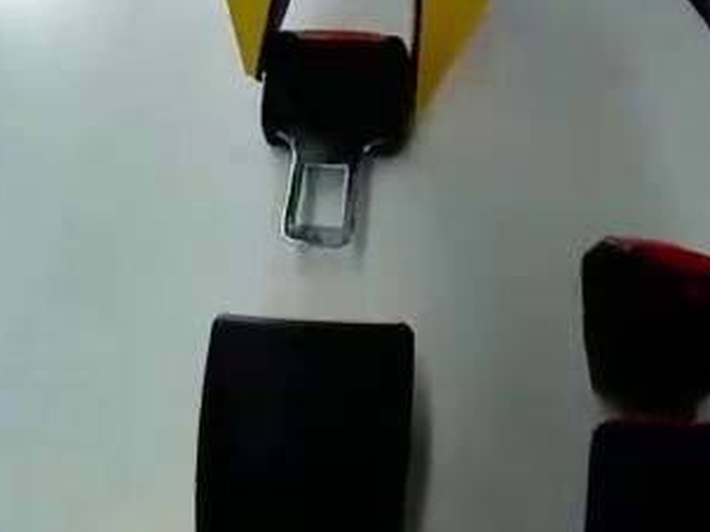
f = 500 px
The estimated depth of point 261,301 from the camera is 14 centimeters.
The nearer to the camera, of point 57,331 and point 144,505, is point 144,505.
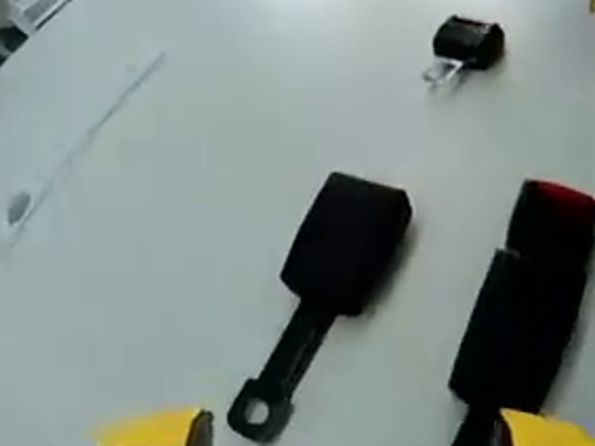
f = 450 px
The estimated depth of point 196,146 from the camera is 36 centimeters.
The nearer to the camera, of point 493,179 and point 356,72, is point 493,179.
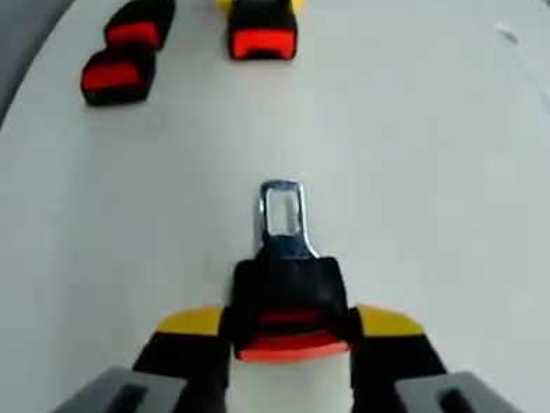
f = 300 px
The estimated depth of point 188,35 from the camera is 22 centimeters.
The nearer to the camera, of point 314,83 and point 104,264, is point 104,264.
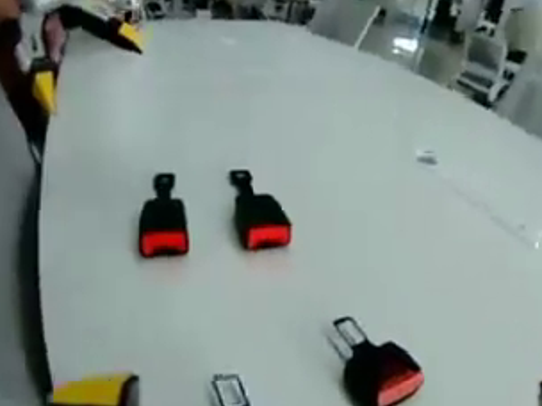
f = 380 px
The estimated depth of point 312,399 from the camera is 24 centimeters.
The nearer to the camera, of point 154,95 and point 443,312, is point 443,312.
